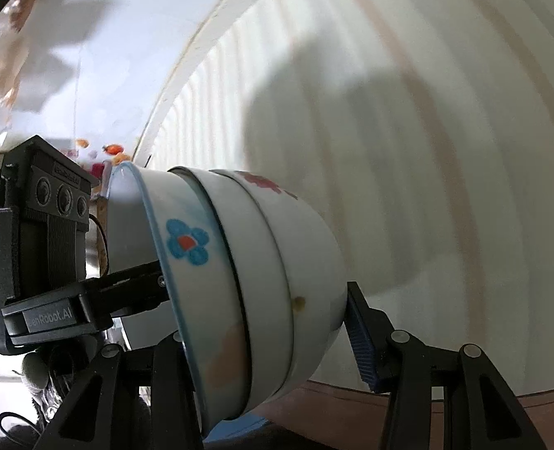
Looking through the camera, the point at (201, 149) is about 35 centimeters away.
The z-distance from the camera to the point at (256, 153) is 25 centimeters.
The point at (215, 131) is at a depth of 32 centimeters.
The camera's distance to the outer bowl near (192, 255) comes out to 7 centimeters.
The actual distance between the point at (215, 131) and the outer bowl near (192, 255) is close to 30 centimeters.
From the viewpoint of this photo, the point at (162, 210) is 7 centimeters away.
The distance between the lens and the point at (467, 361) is 6 centimeters.
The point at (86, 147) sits 52 centimeters from the camera.
